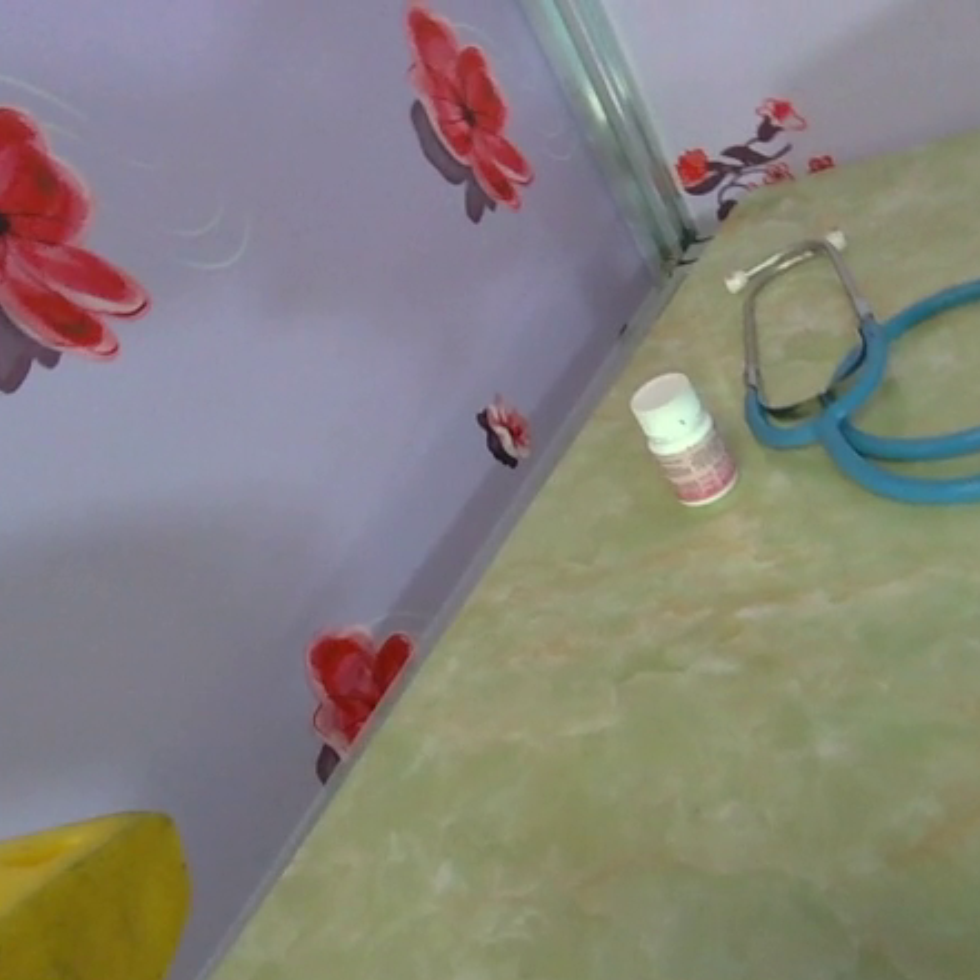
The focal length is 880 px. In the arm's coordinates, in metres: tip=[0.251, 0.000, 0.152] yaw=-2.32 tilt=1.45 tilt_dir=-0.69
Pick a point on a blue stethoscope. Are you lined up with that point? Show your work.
Blue stethoscope: at (821, 421)
Going straight down, the gripper lands: below the image
Error right in the image ≈ 0.034 m
Error up in the image ≈ 0.251 m
Image right, in the arm's axes = (cos(yaw), sin(yaw)) = (cos(-2.32), sin(-2.32)) = (-0.681, -0.732)
Image up, in the arm's axes = (-sin(yaw), cos(yaw)) = (0.732, -0.681)
Move = error right × image right + error up × image up = 0.034 × (-0.681, -0.732) + 0.251 × (0.732, -0.681) = (0.161, -0.196) m
Goal = tip + move = (0.251, 0.000) + (0.161, -0.196) = (0.412, -0.196) m
Length of the move = √(0.161² + (-0.196)²) = 0.254 m
Lined up (within 0.02 m)? 0.254 ≥ 0.02, so no
